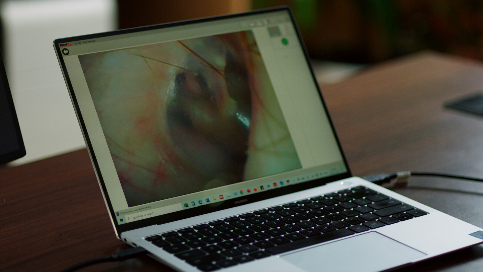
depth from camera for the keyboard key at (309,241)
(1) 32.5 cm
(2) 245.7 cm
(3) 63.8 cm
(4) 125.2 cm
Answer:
(3) 63.8 cm
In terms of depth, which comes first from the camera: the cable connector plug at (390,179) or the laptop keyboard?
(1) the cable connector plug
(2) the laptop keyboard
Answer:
(2) the laptop keyboard
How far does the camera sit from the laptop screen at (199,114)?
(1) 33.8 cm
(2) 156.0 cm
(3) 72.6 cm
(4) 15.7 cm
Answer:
(3) 72.6 cm
